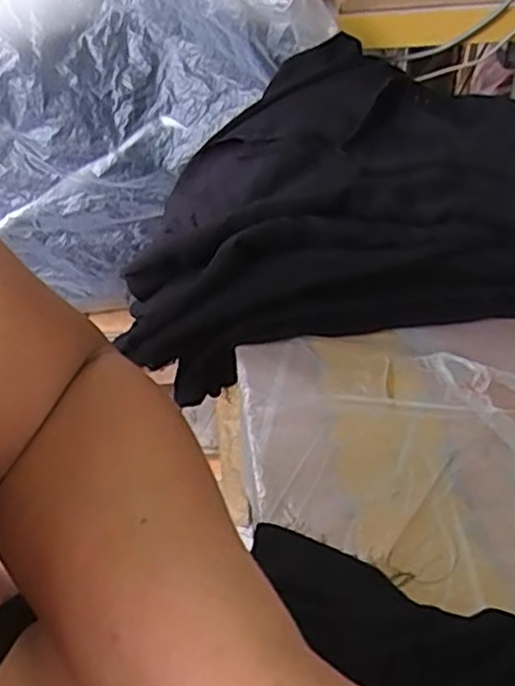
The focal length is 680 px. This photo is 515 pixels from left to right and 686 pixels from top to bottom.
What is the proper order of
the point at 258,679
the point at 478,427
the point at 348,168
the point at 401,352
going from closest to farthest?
the point at 258,679 → the point at 478,427 → the point at 401,352 → the point at 348,168

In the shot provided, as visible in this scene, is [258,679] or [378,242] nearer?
[258,679]

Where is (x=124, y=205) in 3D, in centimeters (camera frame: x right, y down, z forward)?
(-14.3, -14.8, 72.7)

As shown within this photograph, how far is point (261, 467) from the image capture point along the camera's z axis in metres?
0.392

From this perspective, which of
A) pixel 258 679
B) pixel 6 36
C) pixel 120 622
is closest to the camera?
pixel 258 679

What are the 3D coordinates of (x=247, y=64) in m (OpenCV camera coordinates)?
(-0.010, -0.277, 0.672)

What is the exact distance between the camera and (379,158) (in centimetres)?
58.7

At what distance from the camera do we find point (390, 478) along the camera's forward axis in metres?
0.384

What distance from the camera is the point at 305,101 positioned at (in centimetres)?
63.6

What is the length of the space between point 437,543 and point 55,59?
1.982 ft

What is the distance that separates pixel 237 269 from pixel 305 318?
0.060 metres

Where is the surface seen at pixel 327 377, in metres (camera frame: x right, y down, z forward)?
(0.046, 0.023, 0.452)

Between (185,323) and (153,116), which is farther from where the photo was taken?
(153,116)

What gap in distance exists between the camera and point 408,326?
493 mm

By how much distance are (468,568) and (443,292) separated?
0.213 meters

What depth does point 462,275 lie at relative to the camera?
48.8 cm

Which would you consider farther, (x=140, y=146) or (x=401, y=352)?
(x=140, y=146)

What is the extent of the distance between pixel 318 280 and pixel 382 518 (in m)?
0.180

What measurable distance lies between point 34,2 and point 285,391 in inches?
20.75

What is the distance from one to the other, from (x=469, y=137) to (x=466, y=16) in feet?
0.708

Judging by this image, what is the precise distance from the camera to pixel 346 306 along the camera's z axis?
0.486 metres

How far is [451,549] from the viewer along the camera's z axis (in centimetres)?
35.0

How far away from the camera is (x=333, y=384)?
44.8 centimetres
